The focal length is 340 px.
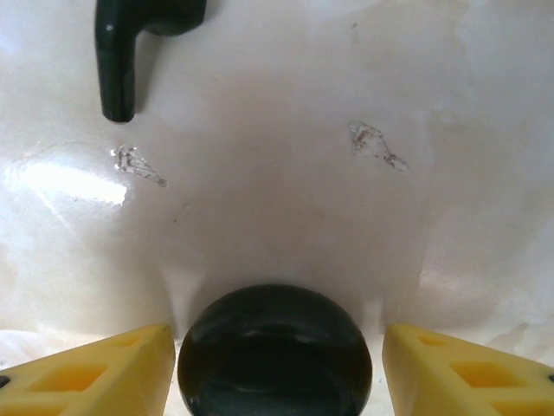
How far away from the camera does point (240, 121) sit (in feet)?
0.236

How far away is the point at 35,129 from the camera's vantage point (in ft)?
0.236

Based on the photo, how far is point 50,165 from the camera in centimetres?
7.5

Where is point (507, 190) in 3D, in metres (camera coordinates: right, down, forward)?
(0.055, -0.005, 0.080)

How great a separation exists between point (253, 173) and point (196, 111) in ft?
0.059

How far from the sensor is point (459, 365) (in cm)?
7.0

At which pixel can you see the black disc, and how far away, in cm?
(273, 351), 7.5 cm

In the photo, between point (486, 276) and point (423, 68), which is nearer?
point (423, 68)

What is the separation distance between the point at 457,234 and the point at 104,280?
9.1 centimetres

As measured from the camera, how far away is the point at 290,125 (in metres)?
0.072

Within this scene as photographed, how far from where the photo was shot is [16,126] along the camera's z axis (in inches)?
2.82

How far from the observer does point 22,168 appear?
76 mm

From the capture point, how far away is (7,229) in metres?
0.082

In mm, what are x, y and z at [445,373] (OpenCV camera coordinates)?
(32, 31, 65)
